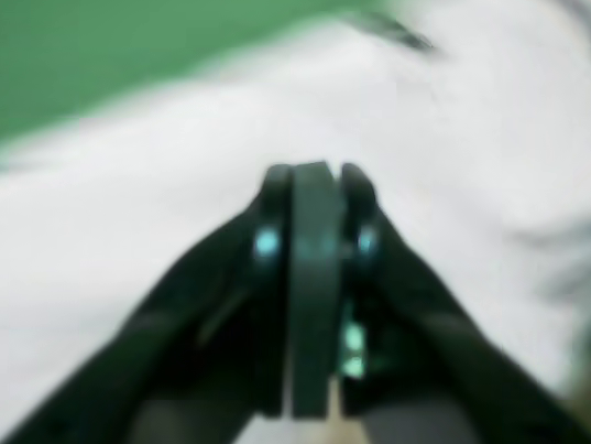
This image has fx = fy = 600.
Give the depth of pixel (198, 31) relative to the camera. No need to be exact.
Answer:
9 in
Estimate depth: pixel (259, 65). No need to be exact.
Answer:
9 in
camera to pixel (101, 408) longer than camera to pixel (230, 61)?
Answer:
no
